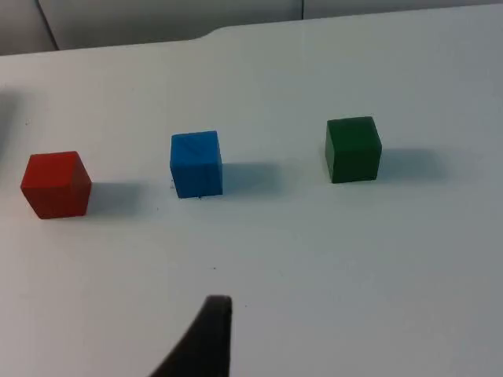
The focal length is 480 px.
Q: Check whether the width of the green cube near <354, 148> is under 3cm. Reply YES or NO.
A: NO
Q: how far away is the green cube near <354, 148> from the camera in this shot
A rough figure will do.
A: 19in
